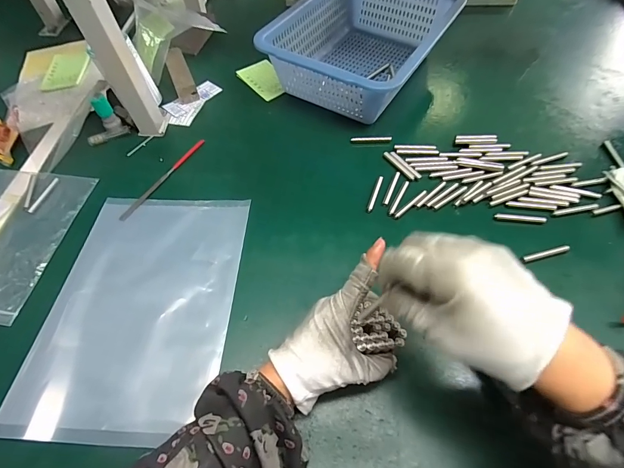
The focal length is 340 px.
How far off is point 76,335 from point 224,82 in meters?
0.45

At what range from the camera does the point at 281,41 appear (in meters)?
0.52

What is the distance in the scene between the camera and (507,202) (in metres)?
0.43

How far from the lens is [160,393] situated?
33.4 centimetres

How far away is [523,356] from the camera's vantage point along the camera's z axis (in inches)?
7.53

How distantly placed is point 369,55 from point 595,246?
0.47 metres

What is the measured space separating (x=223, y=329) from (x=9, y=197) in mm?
366

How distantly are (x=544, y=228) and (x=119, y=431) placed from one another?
499mm

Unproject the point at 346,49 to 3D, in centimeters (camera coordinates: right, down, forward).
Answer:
(6.6, -35.1, 63.7)

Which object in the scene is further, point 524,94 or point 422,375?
point 524,94

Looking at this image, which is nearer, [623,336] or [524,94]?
[623,336]

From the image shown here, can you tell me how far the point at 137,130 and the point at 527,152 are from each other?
22.66 inches

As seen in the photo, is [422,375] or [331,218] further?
[331,218]

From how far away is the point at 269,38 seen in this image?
50.2 cm

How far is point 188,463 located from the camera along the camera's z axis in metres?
0.25

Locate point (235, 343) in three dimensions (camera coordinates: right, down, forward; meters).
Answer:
(-0.078, 0.111, 0.355)

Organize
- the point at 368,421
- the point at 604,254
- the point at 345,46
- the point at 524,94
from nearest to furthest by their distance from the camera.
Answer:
1. the point at 368,421
2. the point at 604,254
3. the point at 524,94
4. the point at 345,46

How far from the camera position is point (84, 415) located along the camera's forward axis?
31.4 centimetres

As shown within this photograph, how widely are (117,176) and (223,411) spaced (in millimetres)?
363

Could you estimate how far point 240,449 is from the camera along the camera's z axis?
0.26 m

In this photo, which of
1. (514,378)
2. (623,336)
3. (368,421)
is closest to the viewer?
(514,378)

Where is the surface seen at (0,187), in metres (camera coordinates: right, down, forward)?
(-0.431, -0.065, 0.473)

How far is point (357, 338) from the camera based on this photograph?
297mm
